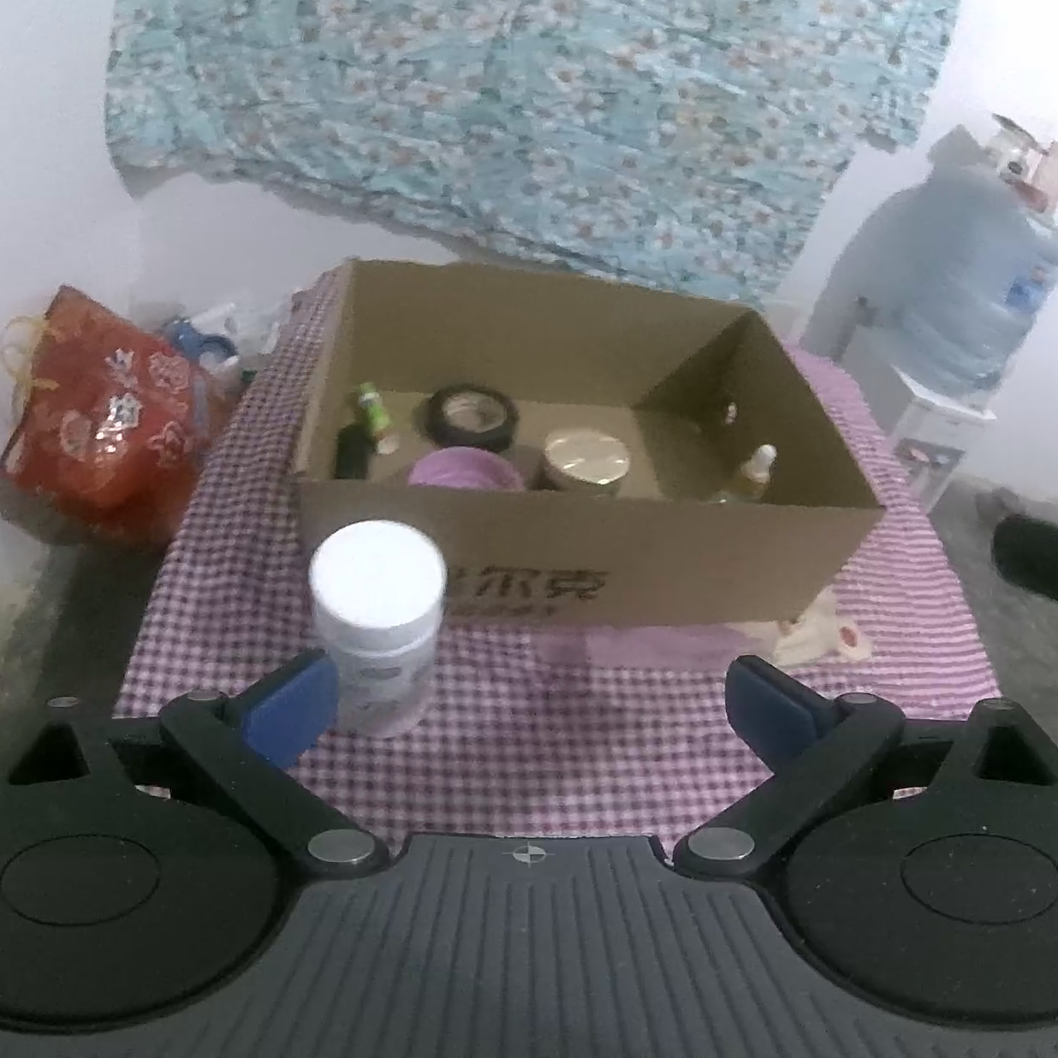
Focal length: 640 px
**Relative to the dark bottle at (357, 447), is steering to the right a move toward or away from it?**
Away from

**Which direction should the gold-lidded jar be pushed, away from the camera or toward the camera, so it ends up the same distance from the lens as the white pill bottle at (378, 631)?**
Toward the camera

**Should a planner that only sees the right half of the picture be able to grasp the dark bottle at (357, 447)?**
No

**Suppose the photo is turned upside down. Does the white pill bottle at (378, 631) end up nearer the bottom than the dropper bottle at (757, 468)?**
No

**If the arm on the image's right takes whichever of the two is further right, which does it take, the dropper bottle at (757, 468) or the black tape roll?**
The dropper bottle

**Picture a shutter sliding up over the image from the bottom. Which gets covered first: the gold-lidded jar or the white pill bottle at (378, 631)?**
The white pill bottle

